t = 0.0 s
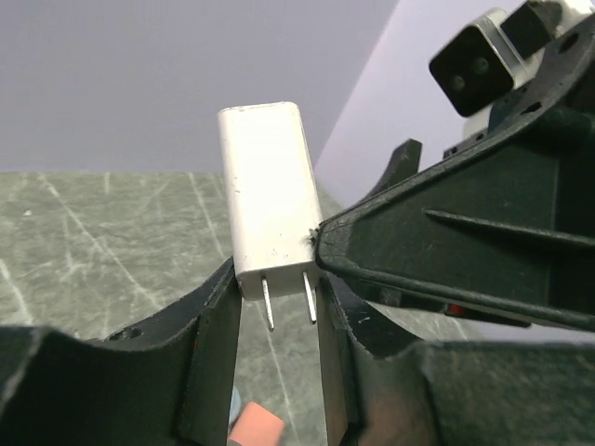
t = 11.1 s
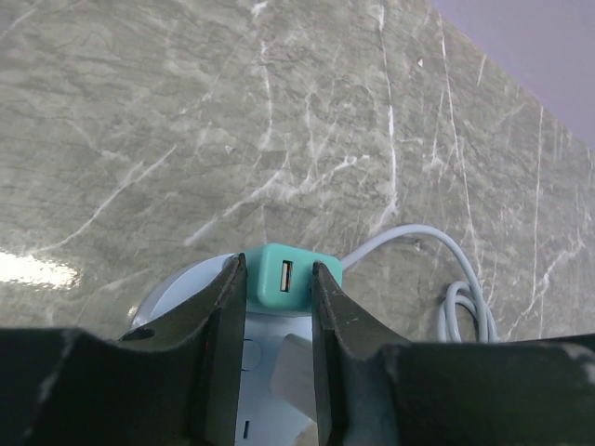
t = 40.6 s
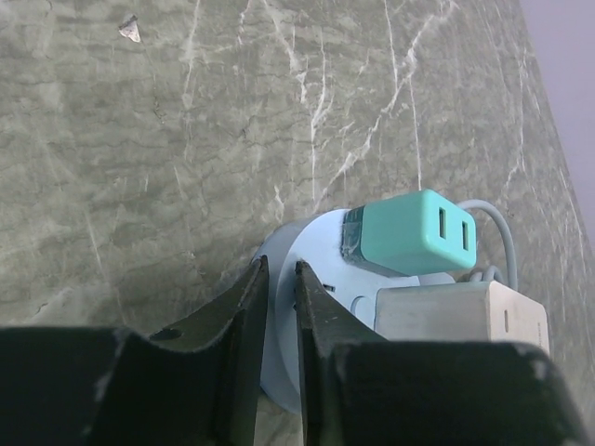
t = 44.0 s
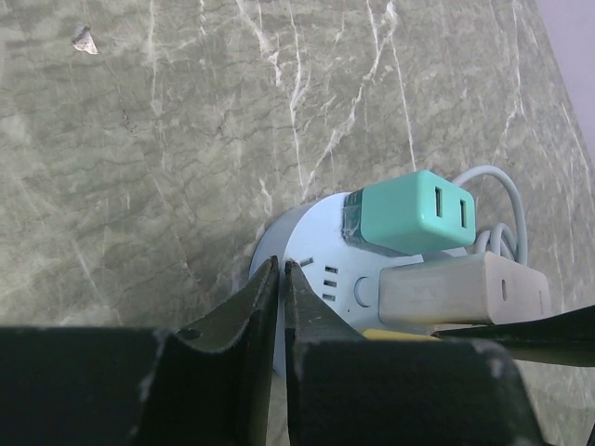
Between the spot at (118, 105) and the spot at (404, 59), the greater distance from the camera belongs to the spot at (404, 59).
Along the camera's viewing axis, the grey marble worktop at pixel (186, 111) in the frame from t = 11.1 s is 21.6 centimetres out.
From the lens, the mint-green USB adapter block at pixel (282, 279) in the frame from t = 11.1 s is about 14.8 centimetres away.
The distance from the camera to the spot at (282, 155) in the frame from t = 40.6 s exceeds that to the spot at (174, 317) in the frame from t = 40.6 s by 5.1 centimetres.
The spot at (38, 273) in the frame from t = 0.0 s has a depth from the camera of 38.9 centimetres.
